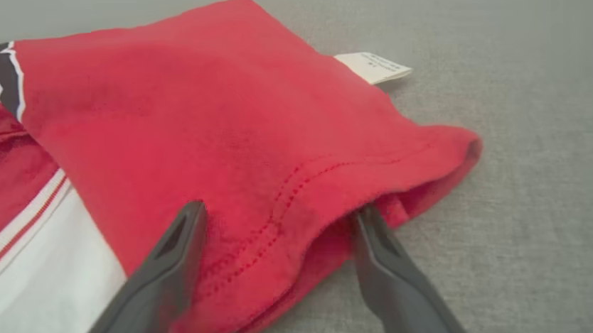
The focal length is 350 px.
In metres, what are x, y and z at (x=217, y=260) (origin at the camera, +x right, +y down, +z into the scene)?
(-0.024, 0.029, 0.105)

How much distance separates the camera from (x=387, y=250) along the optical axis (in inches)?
3.32

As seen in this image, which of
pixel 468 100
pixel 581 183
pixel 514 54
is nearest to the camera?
pixel 581 183

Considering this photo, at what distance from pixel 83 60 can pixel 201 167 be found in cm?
8.0

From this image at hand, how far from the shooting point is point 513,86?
16.5 cm

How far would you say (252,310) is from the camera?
0.098 m

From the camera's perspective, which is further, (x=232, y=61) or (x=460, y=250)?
(x=232, y=61)

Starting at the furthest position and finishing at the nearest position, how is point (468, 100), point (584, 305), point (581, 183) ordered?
point (468, 100)
point (581, 183)
point (584, 305)

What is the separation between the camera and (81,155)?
14.2 centimetres

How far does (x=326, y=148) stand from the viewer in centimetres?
11.5

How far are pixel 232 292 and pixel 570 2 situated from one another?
25.1 centimetres

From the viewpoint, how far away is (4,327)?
0.117 meters

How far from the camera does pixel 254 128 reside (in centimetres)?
12.1

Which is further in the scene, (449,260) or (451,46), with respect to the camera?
(451,46)

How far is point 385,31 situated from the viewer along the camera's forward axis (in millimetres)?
222

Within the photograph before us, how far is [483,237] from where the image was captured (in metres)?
0.116

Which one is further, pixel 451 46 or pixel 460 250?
pixel 451 46

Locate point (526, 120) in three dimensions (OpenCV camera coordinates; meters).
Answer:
(0.093, -0.019, 0.148)

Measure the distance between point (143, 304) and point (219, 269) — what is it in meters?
0.037

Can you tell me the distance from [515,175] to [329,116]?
0.070 m

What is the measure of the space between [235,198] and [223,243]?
16 millimetres

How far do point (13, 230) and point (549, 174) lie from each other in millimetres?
213

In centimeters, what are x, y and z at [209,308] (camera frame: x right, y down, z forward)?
(-2.5, 4.1, 9.8)
